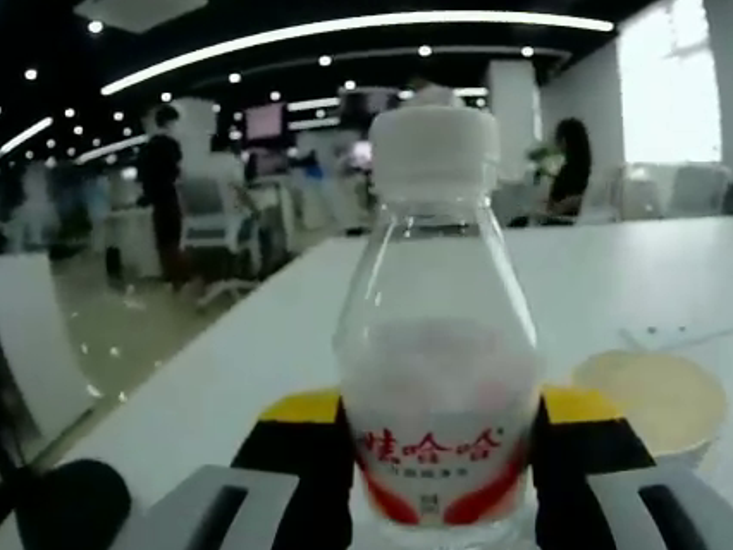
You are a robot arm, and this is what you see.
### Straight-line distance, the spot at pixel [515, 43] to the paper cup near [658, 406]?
537 cm

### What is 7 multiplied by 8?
Seven multiplied by eight is 56.

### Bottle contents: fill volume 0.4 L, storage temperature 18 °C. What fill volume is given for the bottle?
0.4 L

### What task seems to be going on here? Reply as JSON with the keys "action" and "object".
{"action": "gripping", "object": "bottle"}

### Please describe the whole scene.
A gripper with yellow and black fingers has a clear bottle with a white cap and red lettering between its jaws, over a white table. A round, pale cup-like object is on the table to the right. Behind it is a blurry office-like room with people, chairs, and bright lights on a dark ceiling.

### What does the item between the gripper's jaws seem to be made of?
It seems to be made of clear plastic.

